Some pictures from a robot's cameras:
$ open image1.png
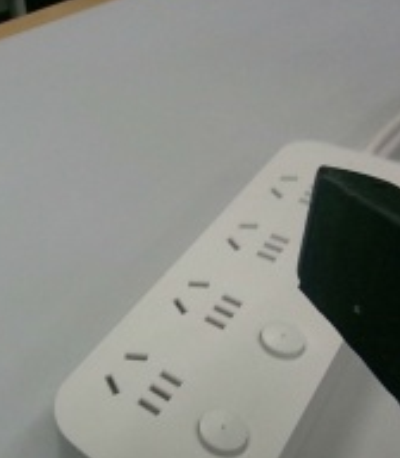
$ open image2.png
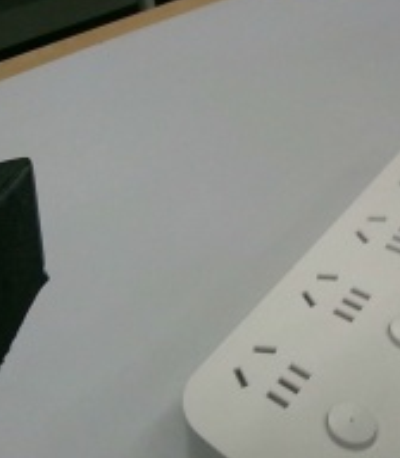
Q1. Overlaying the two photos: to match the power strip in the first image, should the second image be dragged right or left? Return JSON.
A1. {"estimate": "left"}

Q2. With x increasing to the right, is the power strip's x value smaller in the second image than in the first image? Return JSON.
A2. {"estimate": "no"}

